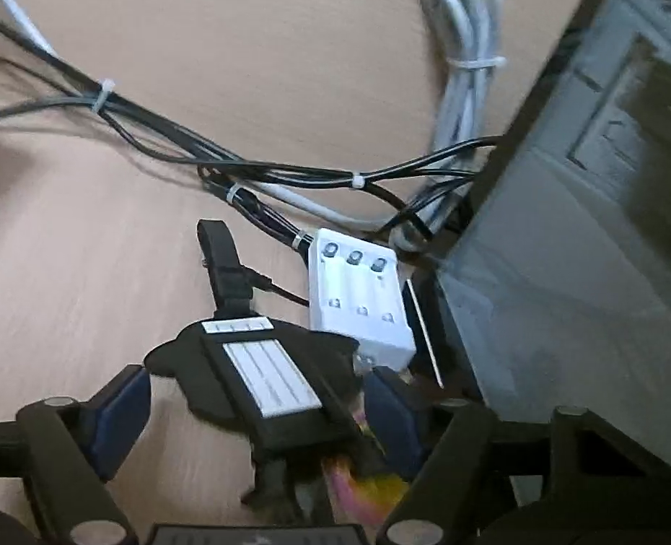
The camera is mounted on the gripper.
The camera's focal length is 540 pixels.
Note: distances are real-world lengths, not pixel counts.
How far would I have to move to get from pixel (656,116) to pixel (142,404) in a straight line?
26.8 cm.
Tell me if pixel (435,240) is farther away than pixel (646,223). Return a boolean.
True
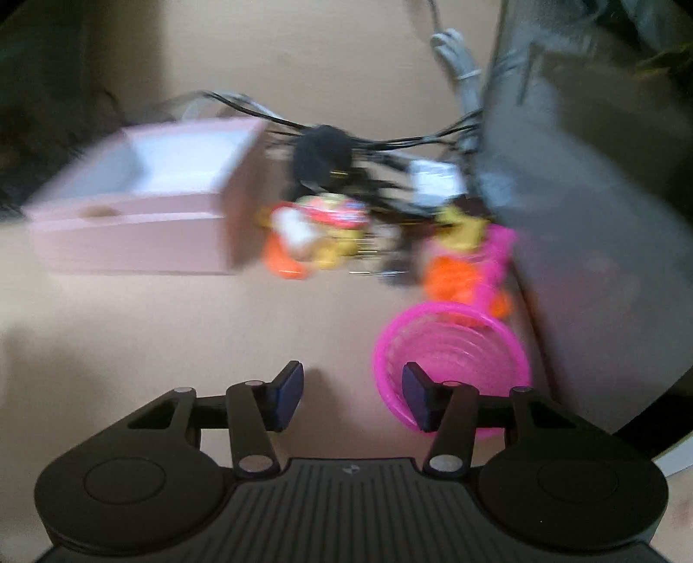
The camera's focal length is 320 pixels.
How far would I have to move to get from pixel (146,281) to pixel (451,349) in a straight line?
22.4 cm.
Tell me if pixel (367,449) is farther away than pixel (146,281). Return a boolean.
False
